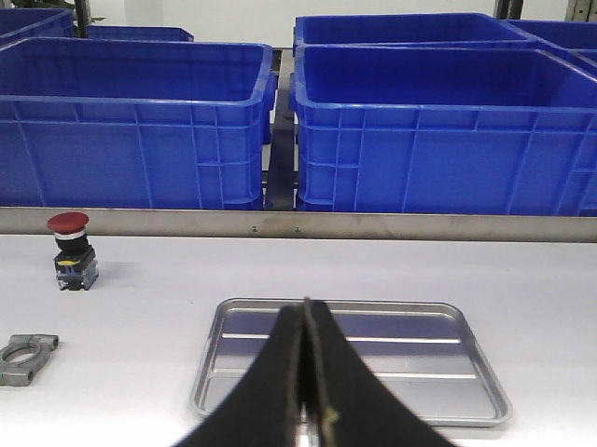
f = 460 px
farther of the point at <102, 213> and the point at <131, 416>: point at <102, 213>
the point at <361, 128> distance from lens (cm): 54.6
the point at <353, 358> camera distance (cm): 8.6
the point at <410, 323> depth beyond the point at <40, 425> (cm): 11.0
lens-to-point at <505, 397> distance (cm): 34.9
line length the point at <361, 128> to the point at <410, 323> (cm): 23.4
